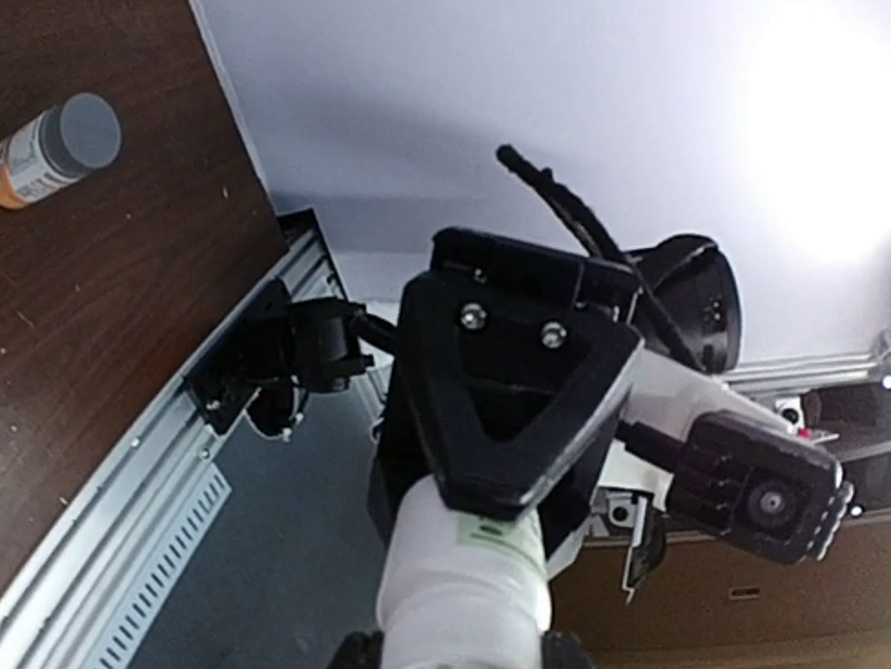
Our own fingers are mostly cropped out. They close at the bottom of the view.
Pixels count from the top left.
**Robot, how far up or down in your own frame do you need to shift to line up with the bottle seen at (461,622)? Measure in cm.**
Up by 1.7 cm

